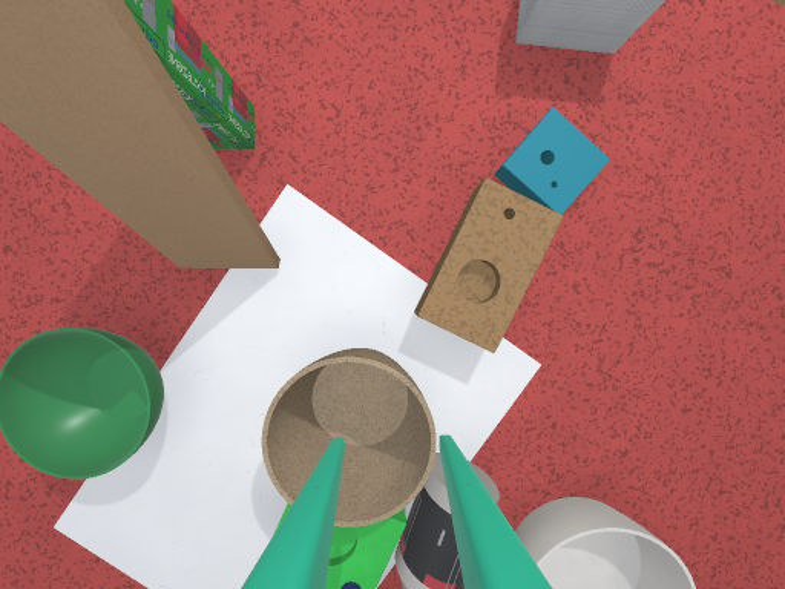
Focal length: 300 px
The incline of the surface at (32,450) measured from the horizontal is 80 degrees.
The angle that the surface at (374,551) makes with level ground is 0 degrees.
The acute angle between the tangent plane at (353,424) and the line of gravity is 90 degrees.
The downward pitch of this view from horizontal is 87 degrees.
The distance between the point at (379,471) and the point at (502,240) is 20.5 cm.
